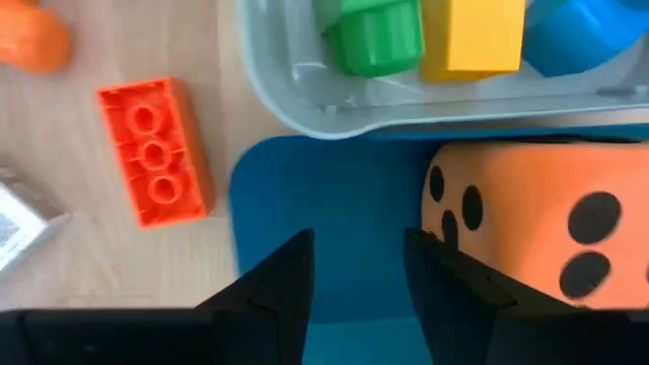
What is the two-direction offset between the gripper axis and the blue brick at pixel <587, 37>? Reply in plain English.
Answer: Aligning the claw with the blue brick at pixel <587, 37> in the gripper's frame takes 9.5 cm to the right and 6.5 cm up.
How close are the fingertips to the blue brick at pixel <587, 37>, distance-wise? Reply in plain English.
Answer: The fingertips are 12.5 cm from the blue brick at pixel <587, 37>.
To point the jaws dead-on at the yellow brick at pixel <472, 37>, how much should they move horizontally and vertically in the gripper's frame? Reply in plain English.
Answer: Shift it 4.7 cm to the right and 6.5 cm up.
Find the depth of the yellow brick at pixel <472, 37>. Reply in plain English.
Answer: It's 12.9 cm away.
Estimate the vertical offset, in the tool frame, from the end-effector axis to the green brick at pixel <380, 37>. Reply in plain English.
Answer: The TCP, moving up or down in gripper coordinates to center on the green brick at pixel <380, 37>, needs to go 6.3 cm up.
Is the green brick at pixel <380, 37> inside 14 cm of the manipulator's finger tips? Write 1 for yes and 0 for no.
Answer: 1
